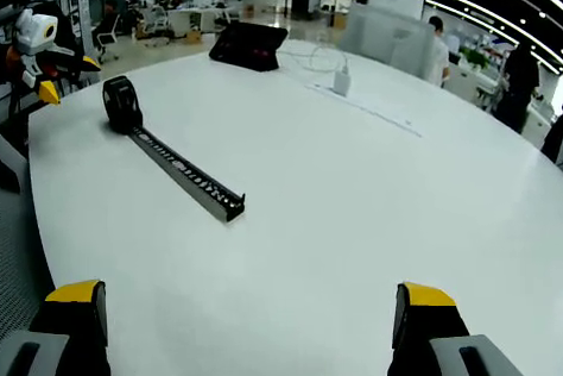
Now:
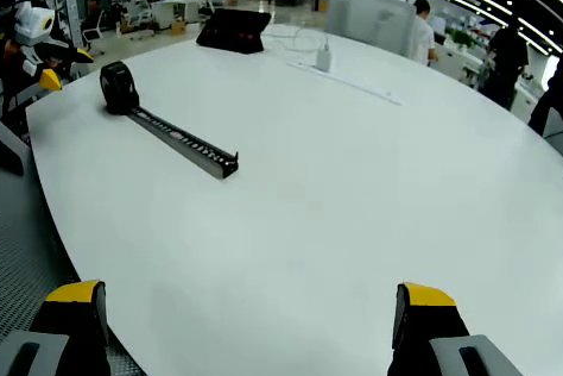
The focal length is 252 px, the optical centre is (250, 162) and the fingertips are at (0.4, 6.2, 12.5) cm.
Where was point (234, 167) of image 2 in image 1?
[240, 210]
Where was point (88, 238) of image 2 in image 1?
[81, 267]
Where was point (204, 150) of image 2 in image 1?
[208, 187]
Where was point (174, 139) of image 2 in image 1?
[175, 170]
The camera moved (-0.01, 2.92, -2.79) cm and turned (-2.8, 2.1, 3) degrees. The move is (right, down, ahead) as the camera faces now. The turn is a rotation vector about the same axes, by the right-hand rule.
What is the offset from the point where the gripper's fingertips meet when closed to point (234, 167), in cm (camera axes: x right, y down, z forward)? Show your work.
Match in image 1: (240, 210)
Lens distortion: small
With the camera's turn undone = (240, 210) rotated by (2.8, -2.1, -3) degrees = (233, 198)
Shift in y = 198 - 167 = 31 px
Pixels from centre = 198 - 162 = 36 px
Depth = (focal length · move down - pixels from centre · move ahead) / shift = (252 · 2.92 - 36 · (-2.79)) / 31 = (735.84 - (-100.44)) / 31 = 836.28 / 31 = 27.0 cm
Right of the camera = (x - centre x) · depth / focal length = (234 - 250) · 27.0 / 252 = -1.7 cm
Down from the camera = (y - centre y) · depth / focal length = (167 - 162) · 27.0 / 252 = 0.5 cm
From the fingertips = (right, down, depth) - fingertips = (-1.7, 0.5, 27.0) - (0.4, 6.2, 12.5) = (-2.1, -5.7, 14.5) cm
Would closing now pinch that exact spot? no
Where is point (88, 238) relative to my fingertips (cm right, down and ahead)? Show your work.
Match in image 1: (81, 267)
Lens distortion: too large to triangulate
Estimated depth ≈ 20.5 cm
Right of the camera ≈ -16.1 cm
Down from the camera ≈ 7.6 cm
From the fingertips = (right, down, depth) - fingertips = (-16.1, 7.6, 20.5) - (0.4, 6.2, 12.5) = (-16.5, 1.4, 8.0) cm
Would closing now pinch that exact spot? no
